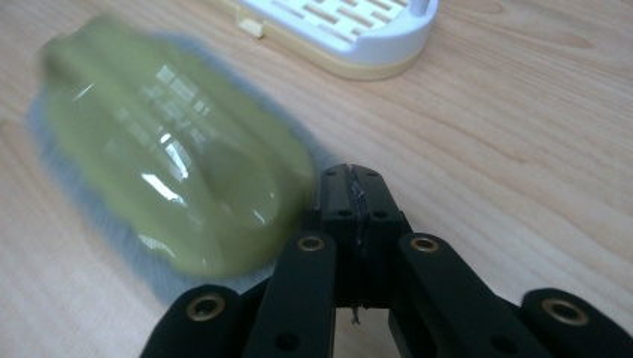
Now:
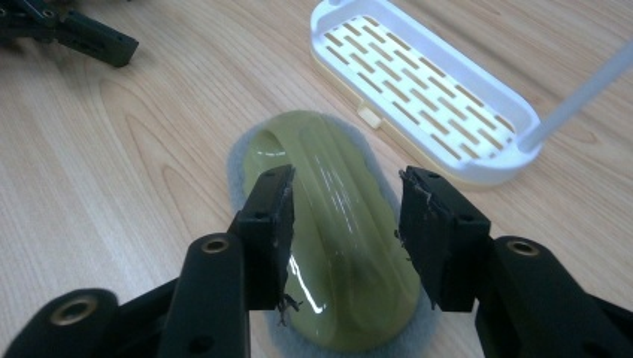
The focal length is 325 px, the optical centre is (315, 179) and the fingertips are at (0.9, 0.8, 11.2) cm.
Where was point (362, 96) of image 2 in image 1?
[237, 3]
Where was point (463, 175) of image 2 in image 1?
[358, 58]
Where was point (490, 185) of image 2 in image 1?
[394, 67]
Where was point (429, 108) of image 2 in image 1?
[314, 1]
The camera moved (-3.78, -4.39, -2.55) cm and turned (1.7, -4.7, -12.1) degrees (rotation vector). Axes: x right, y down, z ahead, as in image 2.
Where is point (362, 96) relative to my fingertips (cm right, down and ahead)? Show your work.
Match in image 1: (237, 3)
Lens distortion: small
With the camera's turn undone = (237, 3) rotated by (-1.7, 4.7, 12.1) degrees = (302, 8)
Shift in y = 8 − 96 = -88 px
Pixels from centre = 8 − 179 = -171 px
Depth = (focal length × move down − pixels from centre × move ahead) ÷ shift = (325 × (-4.39) − (-171) × (-2.55)) ÷ (-88) = (-1426.75 − 436.05) ÷ (-88) = -1862.8 ÷ (-88) = 21.2 cm
Right of the camera = (x − centre x) × depth ÷ focal length = (362 − 315) × 21.2 ÷ 325 = 3.1 cm
Down from the camera = (y − centre y) × depth ÷ focal length = (96 − 179) × 21.2 ÷ 325 = -5.4 cm
Offset = (right, down, depth) − fingertips = (3.1, -5.4, 21.2) − (0.9, 0.8, 11.2) = (2.2, -6.2, 10.0) cm
Would the fingertips close on that exact spot? no
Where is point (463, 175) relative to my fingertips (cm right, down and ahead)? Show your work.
Match in image 1: (358, 58)
Lens distortion: small
With the camera's turn undone = (358, 58) rotated by (-1.7, 4.7, 12.1) degrees = (408, 81)
Shift in y = 81 − 175 = -94 px
Pixels from centre = 81 − 179 = -98 px
Depth = (focal length × move down − pixels from centre × move ahead) ÷ shift = (325 × (-4.39) − (-98) × (-2.55)) ÷ (-94) = (-1426.75 − 249.9) ÷ (-94) = -1676.65 ÷ (-94) = 17.8 cm
Right of the camera = (x − centre x) × depth ÷ focal length = (463 − 315) × 17.8 ÷ 325 = 8.1 cm
Down from the camera = (y − centre y) × depth ÷ focal length = (175 − 179) × 17.8 ÷ 325 = -0.2 cm
Offset = (right, down, depth) − fingertips = (8.1, -0.2, 17.8) − (0.9, 0.8, 11.2) = (7.2, -1.0, 6.6) cm
Would the fingertips close on that exact spot? no
